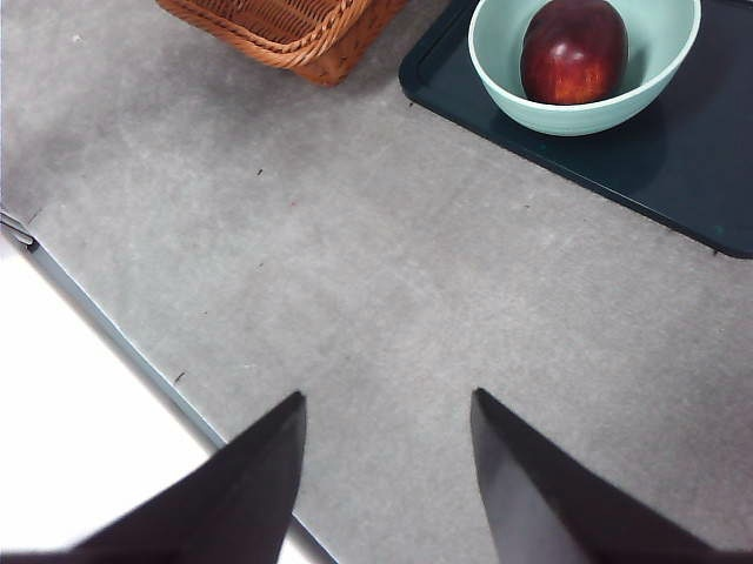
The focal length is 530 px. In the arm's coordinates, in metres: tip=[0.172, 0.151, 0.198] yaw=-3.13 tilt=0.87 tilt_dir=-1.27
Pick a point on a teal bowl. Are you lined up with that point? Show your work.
Teal bowl: at (584, 112)
Where the gripper would land if it went straight down: (495, 480)
Gap right in the picture: about 0.069 m
Gap up in the picture: about 0.175 m
Picture right, in the arm's axes = (cos(yaw), sin(yaw)) = (cos(-3.13), sin(-3.13)) = (-1.000, -0.012)
Picture up, in the arm's axes = (-sin(yaw), cos(yaw)) = (0.012, -1.000)
Move = gap right * picture right + gap up * picture up = 0.069 * (-1.000, -0.012) + 0.175 * (0.012, -1.000) = (-0.067, -0.176) m
Goal = tip + move = (0.172, 0.151) + (-0.067, -0.176) = (0.105, -0.025) m
Length of the move = sqrt((-0.067)^2 + (-0.176)^2) = 0.188 m
Lined up (within 0.02 m)? 0.188 >= 0.02, so no
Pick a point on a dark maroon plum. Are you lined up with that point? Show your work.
Dark maroon plum: at (574, 51)
Where the gripper would land if it went straight down: (495, 480)
Gap right in the picture: about 0.069 m
Gap up in the picture: about 0.212 m
Picture right, in the arm's axes = (cos(yaw), sin(yaw)) = (cos(-3.13), sin(-3.13)) = (-1.000, -0.012)
Picture up, in the arm's axes = (-sin(yaw), cos(yaw)) = (0.012, -1.000)
Move = gap right * picture right + gap up * picture up = 0.069 * (-1.000, -0.012) + 0.212 * (0.012, -1.000) = (-0.066, -0.213) m
Goal = tip + move = (0.172, 0.151) + (-0.066, -0.213) = (0.106, -0.062) m
Length of the move = sqrt((-0.066)^2 + (-0.213)^2) = 0.223 m
Lined up (within 0.02 m)? 0.223 >= 0.02, so no
